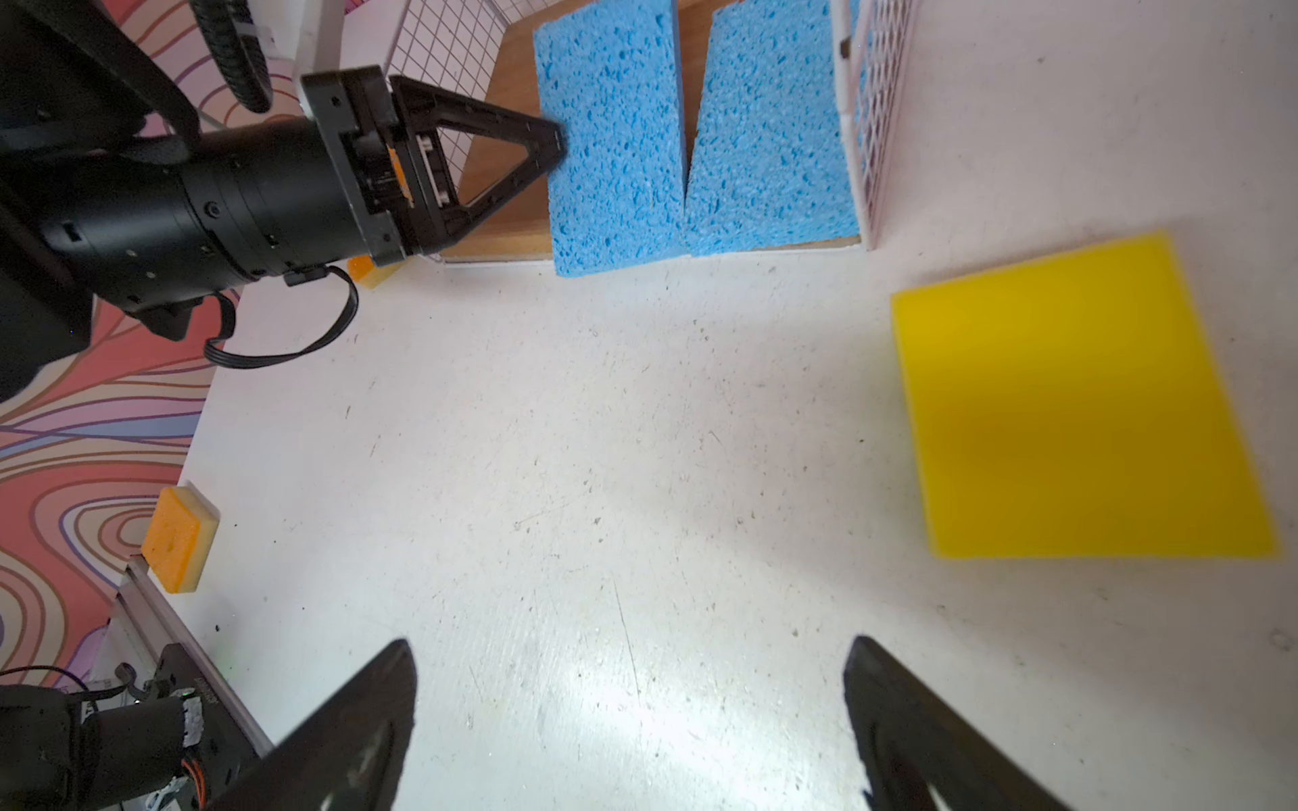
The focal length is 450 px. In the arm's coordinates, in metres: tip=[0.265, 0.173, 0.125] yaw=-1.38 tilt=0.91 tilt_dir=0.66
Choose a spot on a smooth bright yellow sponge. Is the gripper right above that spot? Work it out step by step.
Smooth bright yellow sponge: at (1079, 449)
Going straight down, the gripper lands at: (757, 613)
Offset right in the picture ≈ 0.103 m
Offset up in the picture ≈ 0.046 m
Picture right, in the arm's axes = (cos(yaw), sin(yaw)) = (cos(-1.38), sin(-1.38)) = (0.190, -0.982)
Picture up, in the arm's axes = (-sin(yaw), cos(yaw)) = (0.982, 0.190)
Move = offset right × picture right + offset up × picture up = 0.103 × (0.190, -0.982) + 0.046 × (0.982, 0.190) = (0.065, -0.092) m
Goal = tip + move = (0.265, 0.173) + (0.065, -0.092) = (0.330, 0.081) m
Distance to move = √(0.065² + (-0.092)²) = 0.113 m
Lined up (within 0.02 m)? 0.113 ≥ 0.02, so no
